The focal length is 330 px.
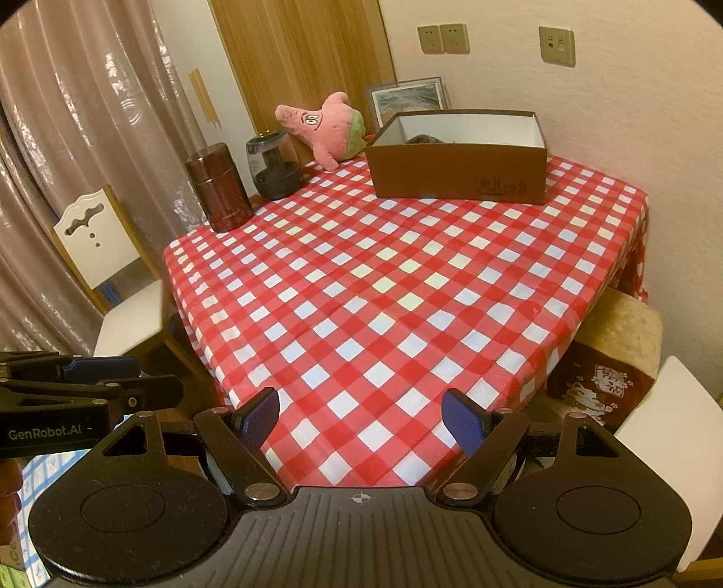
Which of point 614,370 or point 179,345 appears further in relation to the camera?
point 179,345

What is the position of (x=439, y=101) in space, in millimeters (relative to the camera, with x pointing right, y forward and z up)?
(223, 800, 595)

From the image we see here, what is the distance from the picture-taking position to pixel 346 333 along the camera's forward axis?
0.441 meters

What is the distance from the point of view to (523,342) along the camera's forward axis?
14.33 inches

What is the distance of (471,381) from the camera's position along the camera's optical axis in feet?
1.140

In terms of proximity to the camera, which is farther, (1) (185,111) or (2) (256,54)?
(1) (185,111)

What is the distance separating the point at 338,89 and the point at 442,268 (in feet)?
2.290

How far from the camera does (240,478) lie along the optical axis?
6.0cm

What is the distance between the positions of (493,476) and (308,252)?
0.563 meters

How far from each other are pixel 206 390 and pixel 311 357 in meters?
1.194

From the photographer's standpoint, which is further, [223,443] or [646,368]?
[646,368]

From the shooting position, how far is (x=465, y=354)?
0.374 m

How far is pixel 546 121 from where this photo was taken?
24.81 inches

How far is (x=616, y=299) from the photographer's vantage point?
58.8 cm

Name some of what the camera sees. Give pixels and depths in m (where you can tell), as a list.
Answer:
- curtain (68, 135)
- white chair (113, 281): 1.337 m

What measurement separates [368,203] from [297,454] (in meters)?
0.506

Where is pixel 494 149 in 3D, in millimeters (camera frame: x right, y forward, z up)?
(230, 499, 281)

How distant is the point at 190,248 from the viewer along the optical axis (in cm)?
71.8
